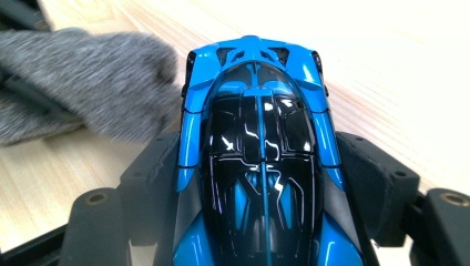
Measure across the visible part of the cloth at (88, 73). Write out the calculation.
Physical size ≈ 5.4 cm
Opposite edges: (87, 32), (90, 128)
Size in pixels = sqrt((90 - 87)^2 + (128 - 32)^2) = 96 px
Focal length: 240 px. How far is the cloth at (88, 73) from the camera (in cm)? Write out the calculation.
Depth = focal length * physical size / size in pixels = 240 * 5.4 / 96 = 13.5 cm
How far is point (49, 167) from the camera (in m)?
0.172
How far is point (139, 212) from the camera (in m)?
0.065
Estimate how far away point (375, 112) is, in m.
0.170
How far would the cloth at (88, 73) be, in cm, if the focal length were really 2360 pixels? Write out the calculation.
Depth = focal length * physical size / size in pixels = 2360 * 5.4 / 96 = 132.8 cm
